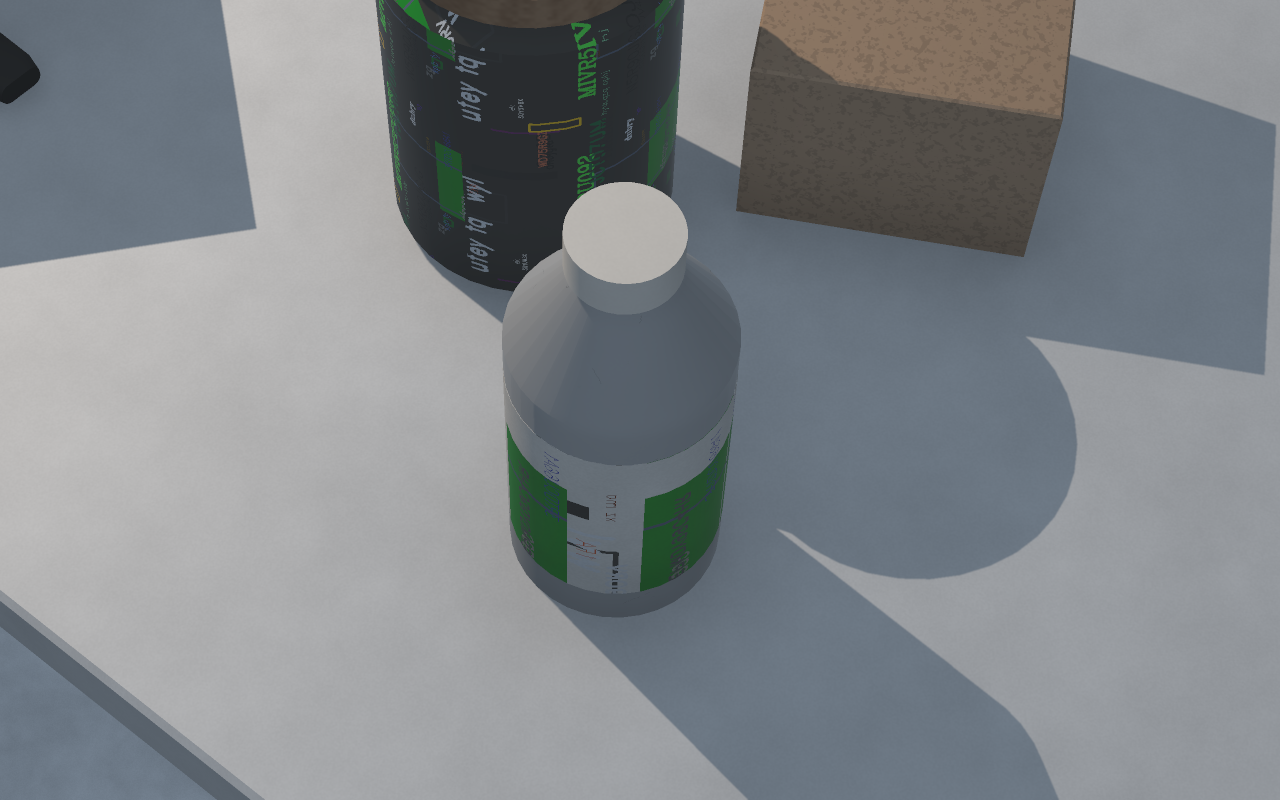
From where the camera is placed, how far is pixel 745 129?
0.71 m

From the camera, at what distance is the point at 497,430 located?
0.70 meters

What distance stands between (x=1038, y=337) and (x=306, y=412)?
0.735 ft

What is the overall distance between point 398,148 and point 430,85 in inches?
2.06

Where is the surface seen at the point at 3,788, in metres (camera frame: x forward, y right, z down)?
(1.593, -0.429, 0.262)

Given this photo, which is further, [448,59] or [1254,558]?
[1254,558]

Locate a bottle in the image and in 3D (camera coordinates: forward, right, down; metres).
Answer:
(618, 407), at (0.582, -0.005, 0.002)

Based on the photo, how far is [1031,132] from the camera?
0.69m

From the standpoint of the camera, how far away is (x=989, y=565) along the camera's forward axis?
0.68m

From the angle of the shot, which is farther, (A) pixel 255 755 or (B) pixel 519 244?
(B) pixel 519 244

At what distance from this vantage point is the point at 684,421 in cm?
58.8

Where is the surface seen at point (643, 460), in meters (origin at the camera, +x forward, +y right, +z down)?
(0.597, 0.001, 0.015)

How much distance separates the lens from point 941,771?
0.65 m

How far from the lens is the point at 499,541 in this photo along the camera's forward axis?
68.3 cm

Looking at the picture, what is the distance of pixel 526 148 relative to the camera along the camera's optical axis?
2.168 ft

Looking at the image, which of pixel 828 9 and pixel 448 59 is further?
pixel 828 9

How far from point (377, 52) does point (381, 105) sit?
0.02m

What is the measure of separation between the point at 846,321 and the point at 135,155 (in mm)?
232
